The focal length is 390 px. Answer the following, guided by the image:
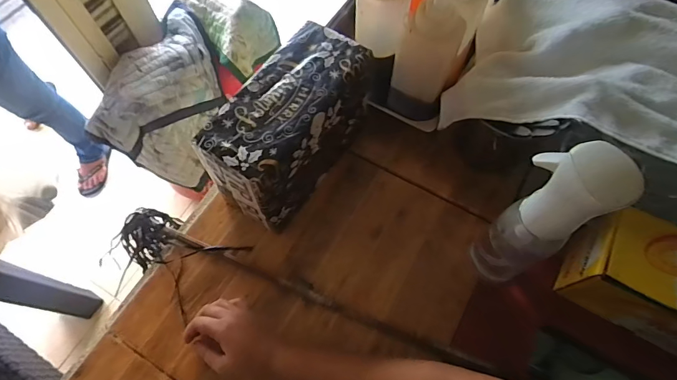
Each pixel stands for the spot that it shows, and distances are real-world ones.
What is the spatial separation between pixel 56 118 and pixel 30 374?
102.7 centimetres

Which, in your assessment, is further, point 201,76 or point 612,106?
point 201,76

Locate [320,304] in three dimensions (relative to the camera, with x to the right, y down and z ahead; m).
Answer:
(-0.024, 0.154, 0.520)

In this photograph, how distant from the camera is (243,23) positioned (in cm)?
121.8

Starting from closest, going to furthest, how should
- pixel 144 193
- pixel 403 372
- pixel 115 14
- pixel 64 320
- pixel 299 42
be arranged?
pixel 403 372 < pixel 299 42 < pixel 115 14 < pixel 64 320 < pixel 144 193

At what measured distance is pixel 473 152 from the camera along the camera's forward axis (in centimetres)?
61.8

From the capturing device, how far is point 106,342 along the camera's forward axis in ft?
1.677

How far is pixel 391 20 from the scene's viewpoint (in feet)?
1.718

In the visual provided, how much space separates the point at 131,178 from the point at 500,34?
156.1 centimetres

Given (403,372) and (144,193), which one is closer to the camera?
(403,372)

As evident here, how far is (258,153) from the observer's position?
0.430m

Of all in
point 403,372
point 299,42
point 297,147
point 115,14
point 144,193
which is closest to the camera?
point 403,372

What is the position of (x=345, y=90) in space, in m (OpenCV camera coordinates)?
(0.008, -0.125, 0.485)

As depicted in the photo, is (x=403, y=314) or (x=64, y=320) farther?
(x=64, y=320)

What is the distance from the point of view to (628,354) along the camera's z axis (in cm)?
52.2

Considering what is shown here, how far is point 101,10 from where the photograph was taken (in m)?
1.071

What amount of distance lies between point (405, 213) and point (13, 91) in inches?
47.60

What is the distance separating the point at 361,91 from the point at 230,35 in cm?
80.6

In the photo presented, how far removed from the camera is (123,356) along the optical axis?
503 millimetres

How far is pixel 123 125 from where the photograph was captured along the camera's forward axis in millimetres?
1055

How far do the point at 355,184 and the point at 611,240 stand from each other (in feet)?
1.122

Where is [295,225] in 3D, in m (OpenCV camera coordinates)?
(-0.064, 0.053, 0.571)

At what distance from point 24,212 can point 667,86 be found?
0.874 meters
